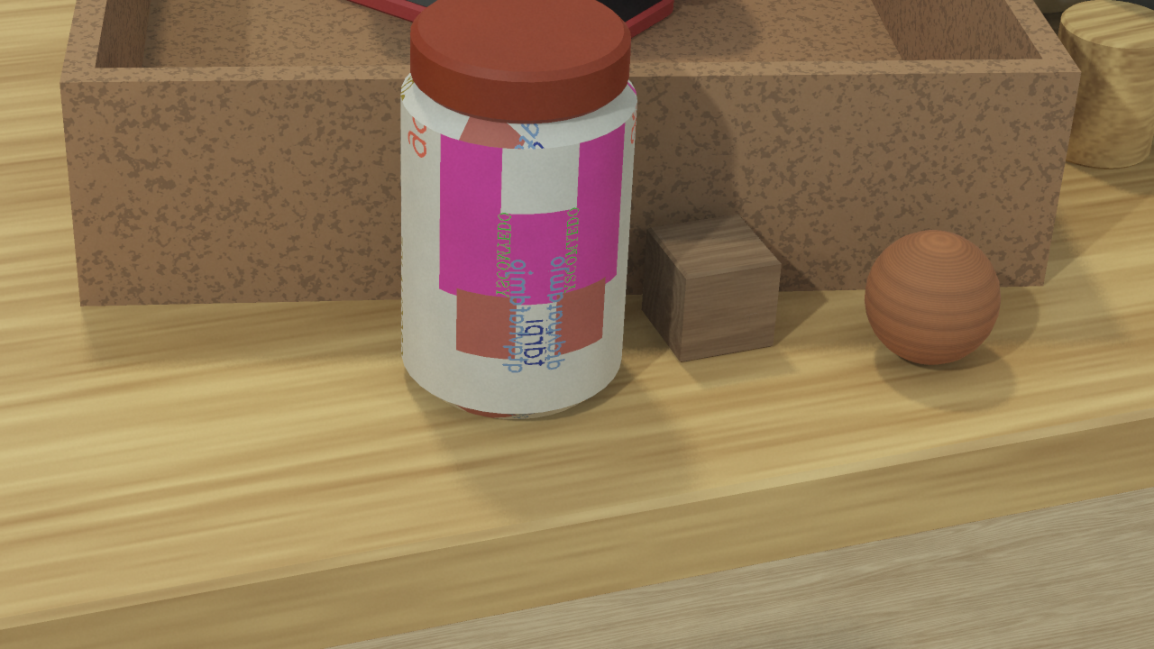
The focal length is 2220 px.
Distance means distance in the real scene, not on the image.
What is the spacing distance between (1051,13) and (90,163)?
0.414m

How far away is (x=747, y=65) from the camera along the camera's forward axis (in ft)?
2.167

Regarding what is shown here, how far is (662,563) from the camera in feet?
2.011

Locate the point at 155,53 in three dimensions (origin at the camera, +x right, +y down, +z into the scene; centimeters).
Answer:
(-15.4, -9.9, 81.5)

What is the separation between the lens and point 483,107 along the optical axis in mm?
576

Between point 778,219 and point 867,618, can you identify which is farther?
point 867,618

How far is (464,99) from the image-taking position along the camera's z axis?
0.577 metres

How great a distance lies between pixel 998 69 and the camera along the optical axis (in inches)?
26.17

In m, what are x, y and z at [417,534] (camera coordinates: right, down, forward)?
(-0.042, 0.055, 0.585)

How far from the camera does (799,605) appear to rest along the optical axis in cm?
197.6

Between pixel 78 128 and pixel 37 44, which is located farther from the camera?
pixel 37 44

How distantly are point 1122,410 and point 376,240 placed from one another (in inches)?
8.91

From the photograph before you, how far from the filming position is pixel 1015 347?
2.212 ft

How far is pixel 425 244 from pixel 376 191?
0.061m

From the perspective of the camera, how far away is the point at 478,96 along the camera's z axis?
575 mm

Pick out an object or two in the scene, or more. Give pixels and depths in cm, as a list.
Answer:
- jar [516,203]: 58.7 cm
- ball [932,297]: 63.9 cm

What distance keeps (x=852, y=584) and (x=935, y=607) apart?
0.077m

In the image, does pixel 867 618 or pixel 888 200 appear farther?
pixel 867 618
